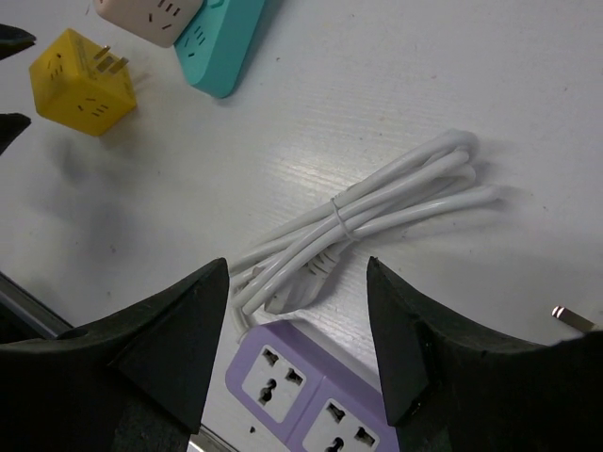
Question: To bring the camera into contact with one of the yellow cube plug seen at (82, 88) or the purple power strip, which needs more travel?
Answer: The yellow cube plug.

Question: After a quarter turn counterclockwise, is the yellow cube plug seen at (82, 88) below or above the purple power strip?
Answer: Below.

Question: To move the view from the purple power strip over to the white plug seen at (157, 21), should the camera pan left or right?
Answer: Left.

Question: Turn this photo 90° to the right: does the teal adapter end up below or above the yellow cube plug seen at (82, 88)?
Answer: Below.

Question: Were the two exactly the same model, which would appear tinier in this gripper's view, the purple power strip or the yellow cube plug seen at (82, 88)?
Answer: The yellow cube plug.

